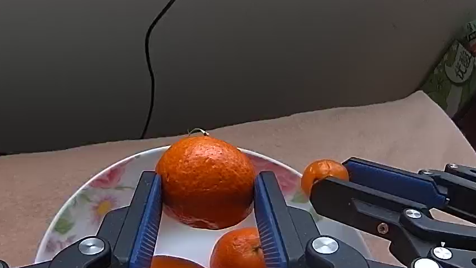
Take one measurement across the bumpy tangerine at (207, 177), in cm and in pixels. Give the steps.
True size ≈ 3.3 cm
Edge pixels: (186, 225), (224, 142)
Size in pixels = sqrt((224 - 186)^2 + (225 - 142)^2) = 91 px
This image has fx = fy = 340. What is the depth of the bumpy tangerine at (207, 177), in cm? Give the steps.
Distance from the camera = focal length * true size / size in pixels = 340 * 3.3 / 91 = 12.3 cm
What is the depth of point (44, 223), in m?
0.166
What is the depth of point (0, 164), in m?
0.186
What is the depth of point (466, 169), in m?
0.153
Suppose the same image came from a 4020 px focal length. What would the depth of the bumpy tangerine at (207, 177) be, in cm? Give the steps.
Distance from the camera = focal length * true size / size in pixels = 4020 * 3.3 / 91 = 145.8 cm
